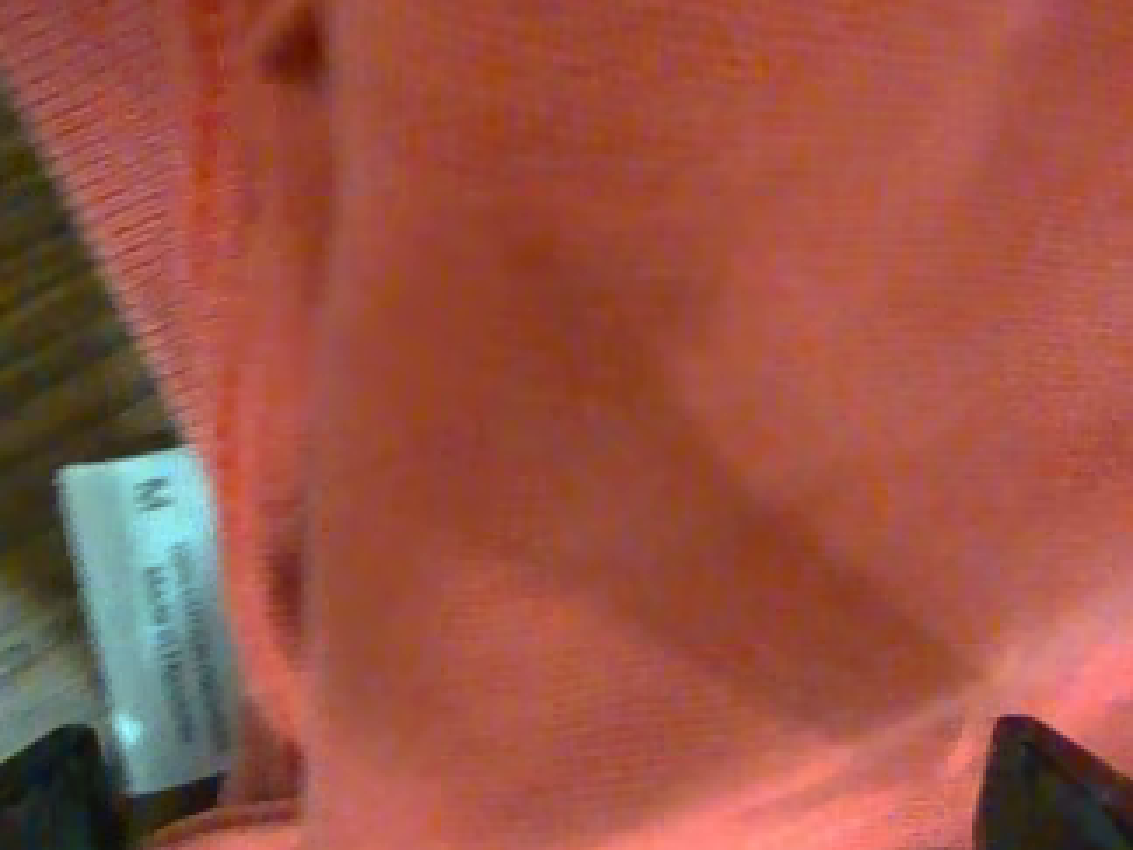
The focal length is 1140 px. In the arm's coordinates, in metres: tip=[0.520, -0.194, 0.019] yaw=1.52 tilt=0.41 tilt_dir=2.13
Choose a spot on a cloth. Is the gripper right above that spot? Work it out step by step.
Cloth: pixel (875, 197)
Going straight down, the gripper lands at: (545, 782)
Error right in the image ≈ 0.028 m
Error up in the image ≈ 0.048 m
Image right, in the arm's axes = (cos(yaw), sin(yaw)) = (cos(1.52), sin(1.52)) = (0.051, 0.999)
Image up, in the arm's axes = (-sin(yaw), cos(yaw)) = (-0.999, 0.051)
Move = error right * image right + error up * image up = 0.028 * (0.051, 0.999) + 0.048 * (-0.999, 0.051) = (-0.047, 0.030) m
Goal = tip + move = (0.520, -0.194) + (-0.047, 0.030) = (0.473, -0.164) m
Distance to move = sqrt((-0.047)^2 + 0.030^2) = 0.056 m
Lined up (within 0.02 m)? 0.056 >= 0.02, so no
